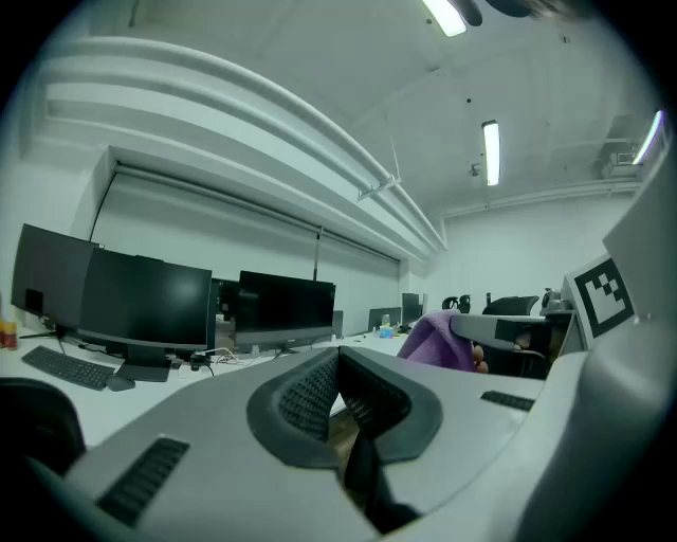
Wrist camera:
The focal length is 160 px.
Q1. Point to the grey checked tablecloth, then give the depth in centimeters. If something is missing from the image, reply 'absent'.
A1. absent

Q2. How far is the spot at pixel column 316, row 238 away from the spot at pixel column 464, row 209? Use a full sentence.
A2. The spot at pixel column 316, row 238 and the spot at pixel column 464, row 209 sit about 311 cm from each other.

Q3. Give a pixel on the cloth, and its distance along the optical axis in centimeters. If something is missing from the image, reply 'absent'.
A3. column 438, row 338, 17 cm

